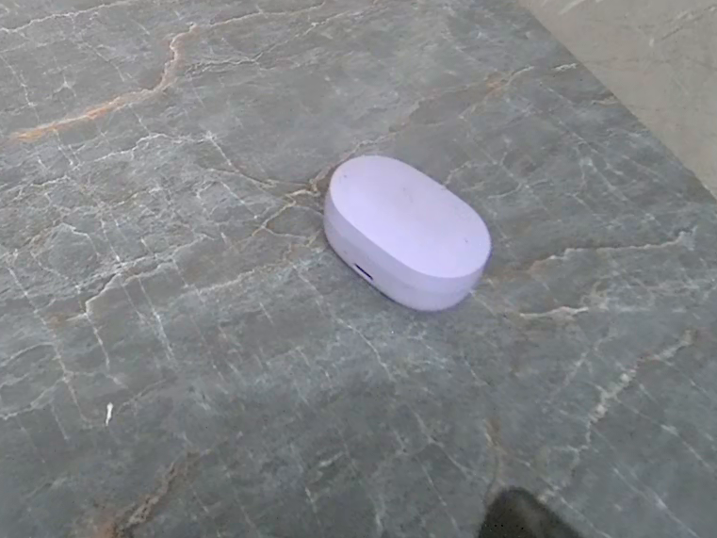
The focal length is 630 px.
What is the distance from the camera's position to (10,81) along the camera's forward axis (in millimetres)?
274

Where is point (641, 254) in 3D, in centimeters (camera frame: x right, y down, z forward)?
(10.3, -0.9, 29.0)

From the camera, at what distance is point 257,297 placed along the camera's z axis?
23.7cm

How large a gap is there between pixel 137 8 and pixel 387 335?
226 mm

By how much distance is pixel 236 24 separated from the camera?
337mm

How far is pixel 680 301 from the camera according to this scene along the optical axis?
0.279 metres

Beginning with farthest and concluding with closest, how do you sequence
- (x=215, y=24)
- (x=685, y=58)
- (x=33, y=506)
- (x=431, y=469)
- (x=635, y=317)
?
(x=685, y=58) > (x=215, y=24) > (x=635, y=317) > (x=431, y=469) > (x=33, y=506)

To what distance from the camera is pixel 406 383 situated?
0.231 metres

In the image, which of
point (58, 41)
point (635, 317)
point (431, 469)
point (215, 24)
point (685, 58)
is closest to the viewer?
point (431, 469)

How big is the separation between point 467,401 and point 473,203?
0.088 m

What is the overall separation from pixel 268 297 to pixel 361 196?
1.92 inches

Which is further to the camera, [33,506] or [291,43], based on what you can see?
[291,43]

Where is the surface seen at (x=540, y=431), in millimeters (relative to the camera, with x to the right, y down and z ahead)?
(52, 45, 233)

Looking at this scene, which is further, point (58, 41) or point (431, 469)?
point (58, 41)

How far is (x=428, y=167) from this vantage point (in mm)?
297

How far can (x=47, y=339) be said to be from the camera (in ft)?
0.676

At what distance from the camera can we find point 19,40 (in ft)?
0.962

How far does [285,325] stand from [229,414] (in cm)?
3.7

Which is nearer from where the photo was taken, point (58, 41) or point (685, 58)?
point (58, 41)

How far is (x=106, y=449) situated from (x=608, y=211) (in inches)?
8.67

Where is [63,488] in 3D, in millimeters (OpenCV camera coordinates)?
(-87, 61, 182)

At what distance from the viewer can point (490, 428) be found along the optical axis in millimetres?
230

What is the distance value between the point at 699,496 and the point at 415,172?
0.397 feet
